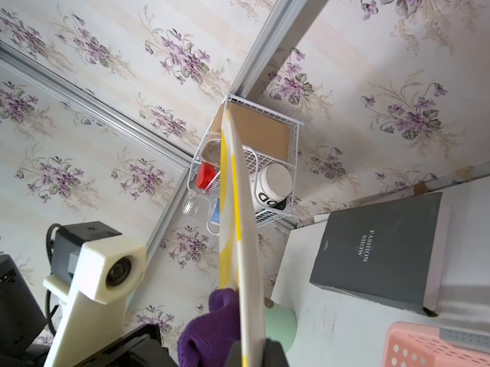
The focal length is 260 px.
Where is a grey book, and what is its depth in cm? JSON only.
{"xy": [380, 258], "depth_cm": 46.3}
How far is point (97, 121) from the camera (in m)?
0.751
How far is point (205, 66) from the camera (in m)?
0.514
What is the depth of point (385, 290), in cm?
42.8
